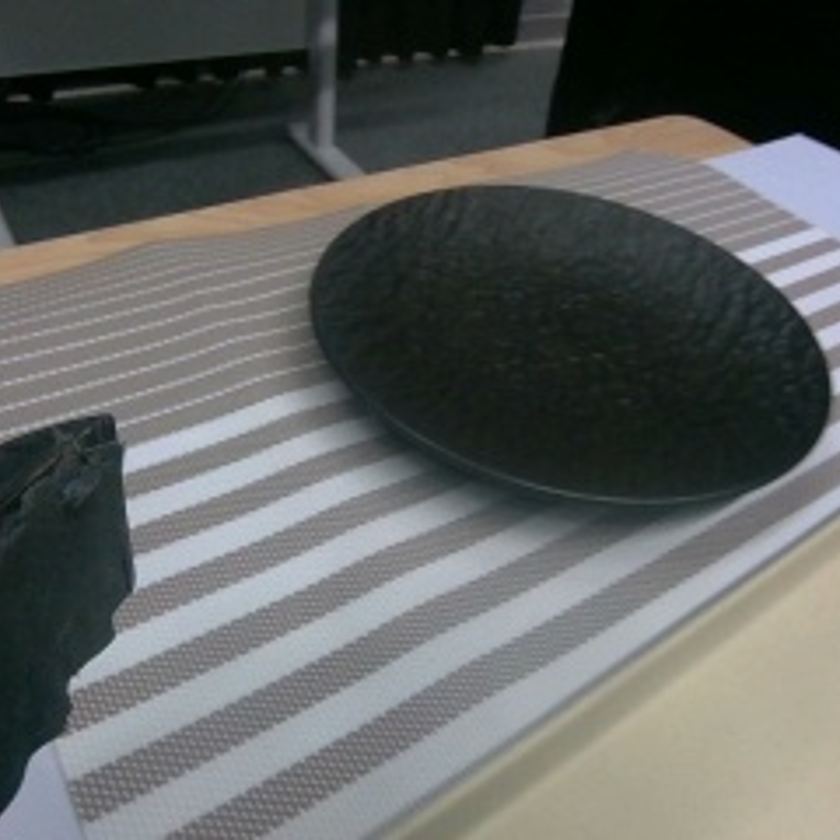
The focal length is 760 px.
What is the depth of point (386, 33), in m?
2.228
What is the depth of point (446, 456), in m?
0.240
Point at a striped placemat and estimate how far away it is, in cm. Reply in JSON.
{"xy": [285, 579], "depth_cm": 22.7}
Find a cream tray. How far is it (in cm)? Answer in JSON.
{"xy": [719, 736], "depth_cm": 20.4}
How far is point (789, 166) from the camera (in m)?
0.512
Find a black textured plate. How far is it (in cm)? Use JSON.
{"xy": [572, 330], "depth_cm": 32.4}
